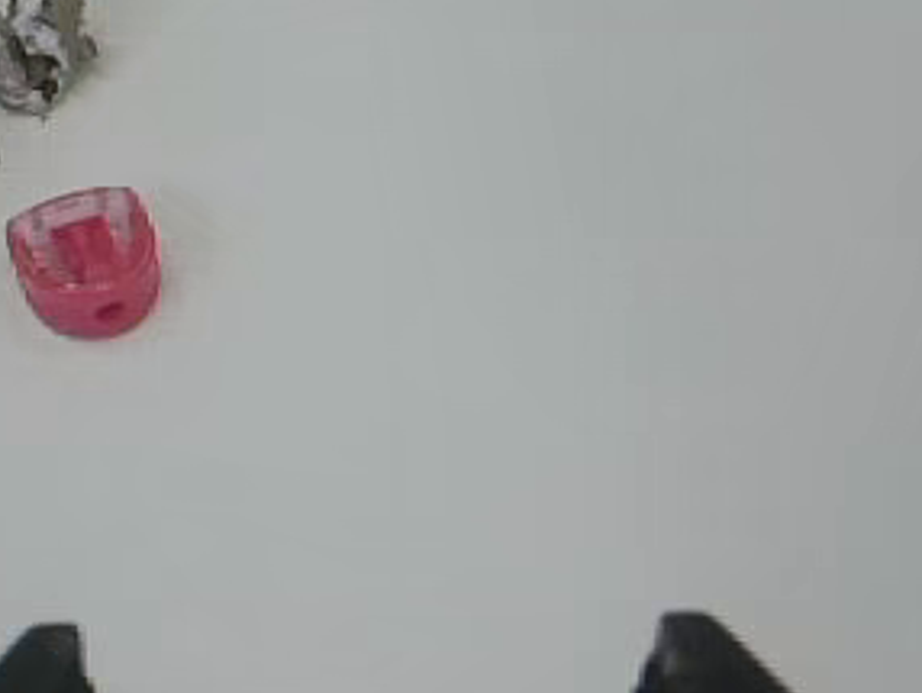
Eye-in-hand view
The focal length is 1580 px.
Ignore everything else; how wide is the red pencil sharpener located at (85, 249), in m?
0.035 meters
